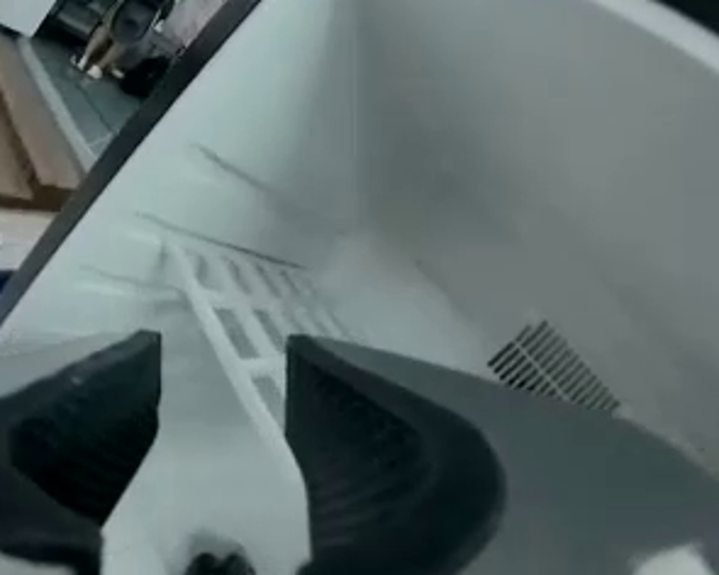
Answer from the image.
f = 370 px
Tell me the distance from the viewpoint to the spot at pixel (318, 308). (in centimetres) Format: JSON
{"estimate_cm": 27.8}
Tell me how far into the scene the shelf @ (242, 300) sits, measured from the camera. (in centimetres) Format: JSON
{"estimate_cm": 18.5}
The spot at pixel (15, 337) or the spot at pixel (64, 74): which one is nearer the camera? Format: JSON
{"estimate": "spot at pixel (15, 337)"}
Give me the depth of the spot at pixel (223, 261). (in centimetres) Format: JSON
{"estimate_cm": 19.2}
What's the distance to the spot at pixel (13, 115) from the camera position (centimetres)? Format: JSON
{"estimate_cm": 121.7}
